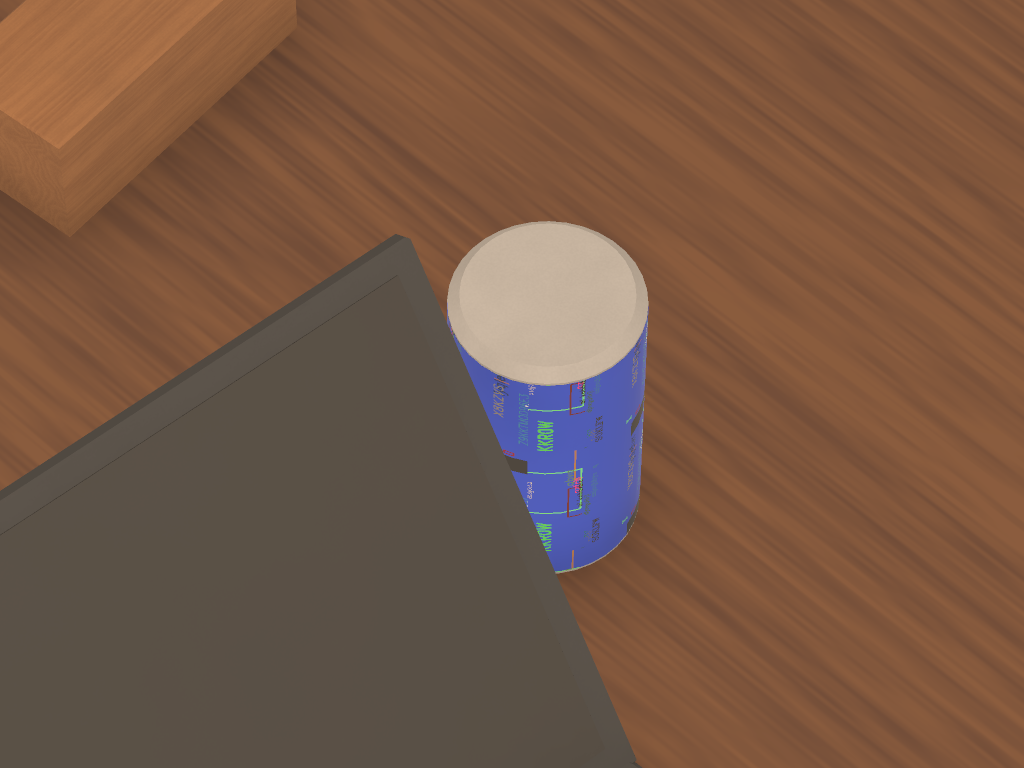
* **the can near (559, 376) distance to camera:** 1.49 metres.
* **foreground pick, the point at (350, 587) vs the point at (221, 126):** The point at (350, 587).
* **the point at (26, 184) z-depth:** 1.66 metres.
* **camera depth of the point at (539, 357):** 1.49 metres.
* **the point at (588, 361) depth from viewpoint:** 1.49 metres.
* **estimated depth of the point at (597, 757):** 1.52 metres.
